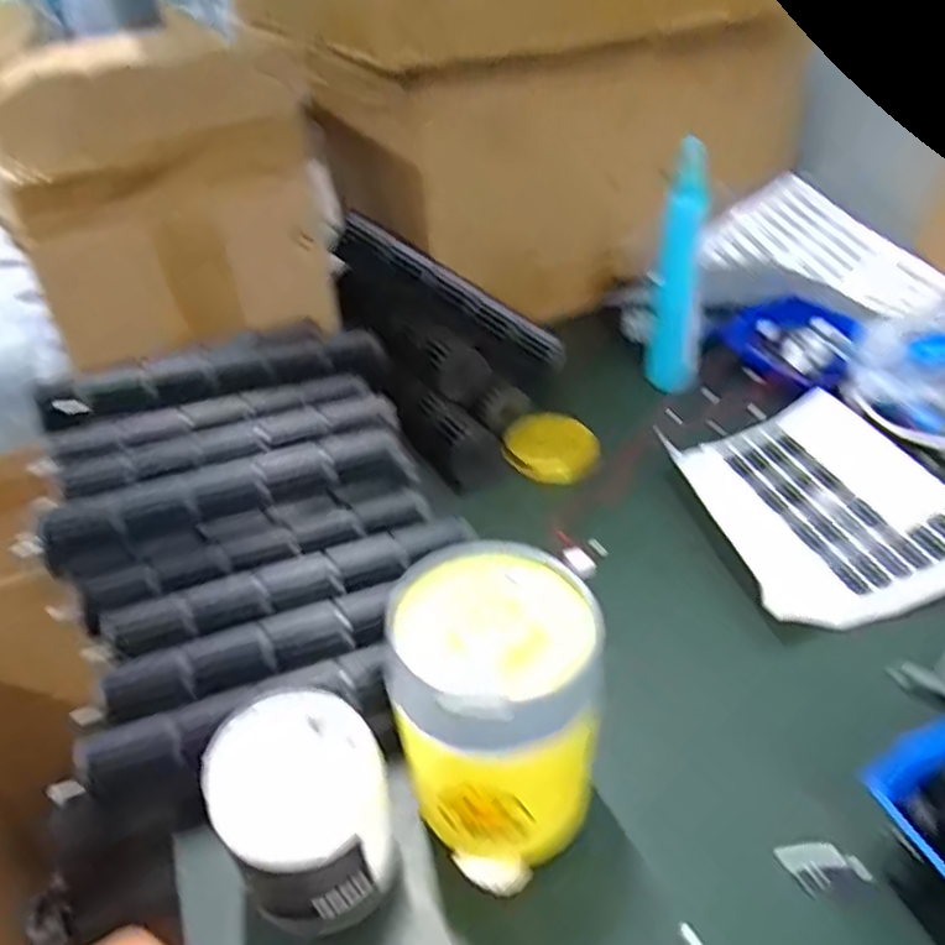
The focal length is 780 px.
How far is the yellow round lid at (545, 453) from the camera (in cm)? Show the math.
Endpoints: (502, 448), (600, 449)
Real span ≈ 8.0 cm
Apparent span = √((600 - 502)² + (449 - 448)²) = 98 px
Depth = focal length × real span / apparent span = 780 × 8.0 / 98 = 63.7 cm
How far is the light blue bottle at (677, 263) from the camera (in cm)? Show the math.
Endpoints: (689, 134), (667, 393)
Real span ≈ 22.0 cm
Apparent span = √((689 - 667)² + (393 - 134)²) = 260 px
Depth = focal length × real span / apparent span = 780 × 22.0 / 260 = 66.0 cm
